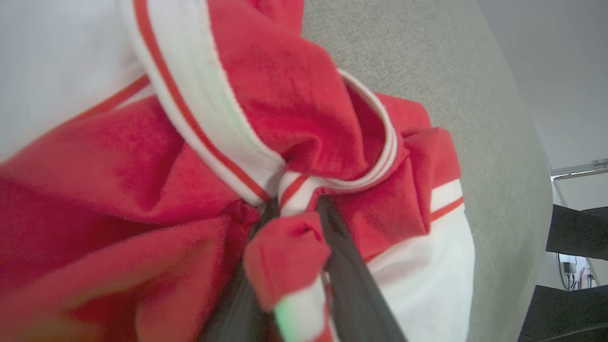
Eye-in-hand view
* **distant one of the spot at pixel 354,25, the spot at pixel 474,21:** the spot at pixel 474,21
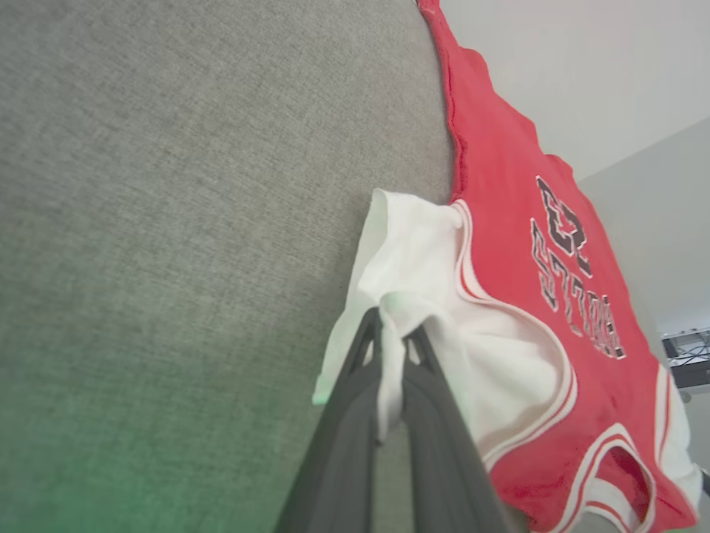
* **distant one of the spot at pixel 251,416, the spot at pixel 61,374:** the spot at pixel 251,416
